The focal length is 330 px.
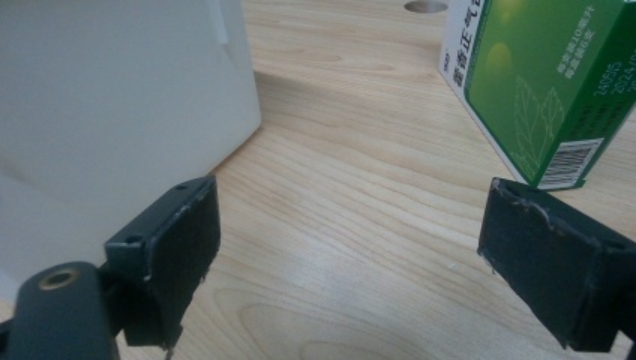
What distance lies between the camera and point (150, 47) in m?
0.132

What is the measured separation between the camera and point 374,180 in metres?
0.183

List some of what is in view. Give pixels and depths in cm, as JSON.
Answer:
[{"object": "box wall", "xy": [119, 96], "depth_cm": 12.7}, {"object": "carton", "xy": [540, 83], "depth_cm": 14.6}]

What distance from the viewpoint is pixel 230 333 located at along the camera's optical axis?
5.01 inches

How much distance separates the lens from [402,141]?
0.674ft

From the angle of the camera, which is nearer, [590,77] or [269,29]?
[590,77]

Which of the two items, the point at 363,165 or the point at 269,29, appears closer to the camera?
the point at 363,165

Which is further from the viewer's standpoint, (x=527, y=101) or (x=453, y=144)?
(x=453, y=144)

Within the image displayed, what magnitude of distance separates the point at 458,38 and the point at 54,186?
0.785 feet

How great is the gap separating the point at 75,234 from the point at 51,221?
0.012m

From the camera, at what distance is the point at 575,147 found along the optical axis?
146 mm

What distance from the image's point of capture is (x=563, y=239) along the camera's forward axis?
2.60 inches

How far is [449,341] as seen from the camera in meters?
0.120

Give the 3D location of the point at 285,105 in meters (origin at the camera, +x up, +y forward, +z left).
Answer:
(0.055, 0.244, 0.024)

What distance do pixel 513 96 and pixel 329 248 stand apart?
123 mm

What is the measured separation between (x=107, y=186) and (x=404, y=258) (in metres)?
0.131

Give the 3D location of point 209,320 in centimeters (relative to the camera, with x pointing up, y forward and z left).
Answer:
(-5.7, 13.2, 4.4)

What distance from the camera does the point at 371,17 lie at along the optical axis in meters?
0.367
